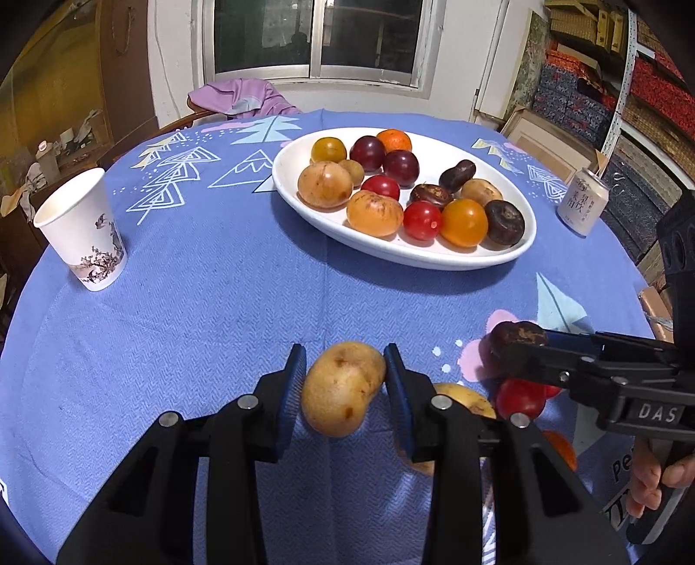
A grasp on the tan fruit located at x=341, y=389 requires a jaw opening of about 2.8 cm.
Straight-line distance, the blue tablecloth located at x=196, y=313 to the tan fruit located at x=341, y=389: 11.3 cm.
